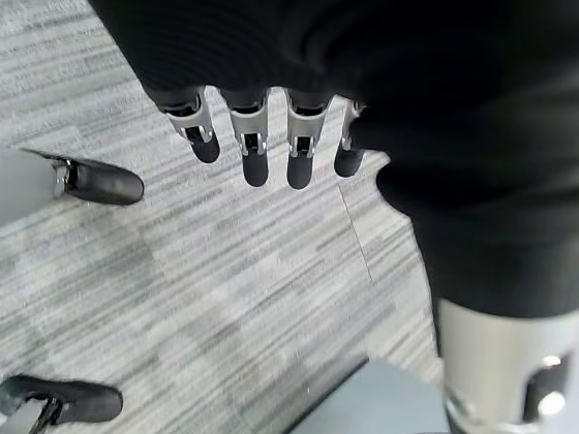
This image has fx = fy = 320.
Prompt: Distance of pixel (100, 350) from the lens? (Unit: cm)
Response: 50.0 centimetres

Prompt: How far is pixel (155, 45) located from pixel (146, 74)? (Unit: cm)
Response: 1.4 centimetres

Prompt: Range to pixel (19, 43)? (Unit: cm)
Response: 43.5 centimetres

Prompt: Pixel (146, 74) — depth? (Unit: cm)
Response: 7.6 centimetres

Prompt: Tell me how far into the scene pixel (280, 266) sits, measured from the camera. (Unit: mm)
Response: 655 millimetres

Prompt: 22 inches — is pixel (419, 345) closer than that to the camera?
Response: No

